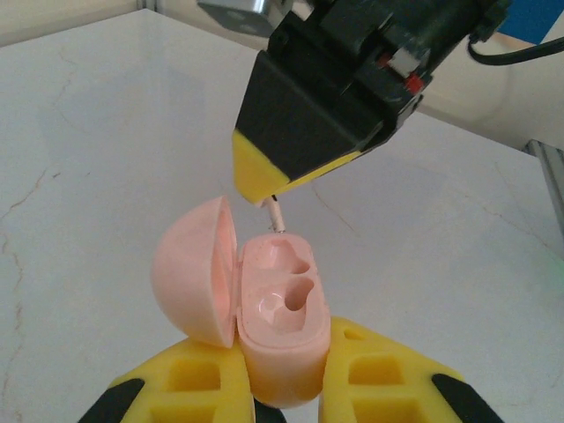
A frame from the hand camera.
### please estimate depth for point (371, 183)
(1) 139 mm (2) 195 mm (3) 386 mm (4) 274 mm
3

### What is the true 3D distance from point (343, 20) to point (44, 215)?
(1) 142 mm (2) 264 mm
2

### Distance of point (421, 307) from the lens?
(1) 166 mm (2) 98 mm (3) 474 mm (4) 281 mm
4

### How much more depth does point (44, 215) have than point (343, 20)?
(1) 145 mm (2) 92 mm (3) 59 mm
1

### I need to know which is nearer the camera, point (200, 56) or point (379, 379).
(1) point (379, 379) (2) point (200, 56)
1

